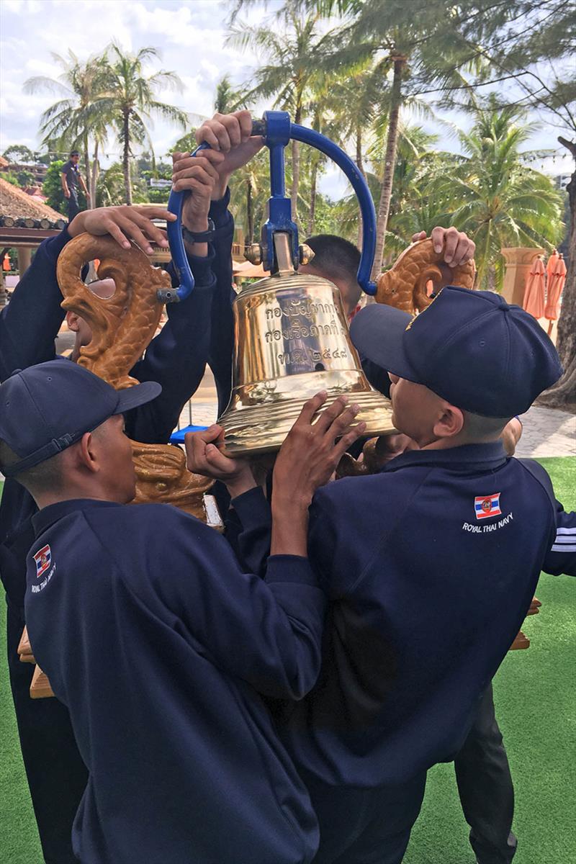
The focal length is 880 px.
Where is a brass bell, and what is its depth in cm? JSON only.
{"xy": [291, 358], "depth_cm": 136.1}
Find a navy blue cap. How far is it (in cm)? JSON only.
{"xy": [464, 351], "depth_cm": 115.9}
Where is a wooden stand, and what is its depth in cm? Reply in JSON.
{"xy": [38, 674], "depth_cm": 134.2}
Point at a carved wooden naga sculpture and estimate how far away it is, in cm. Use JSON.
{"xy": [115, 366], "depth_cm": 140.1}
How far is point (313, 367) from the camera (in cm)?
135.9
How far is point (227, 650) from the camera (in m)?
1.07
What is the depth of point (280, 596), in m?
1.10
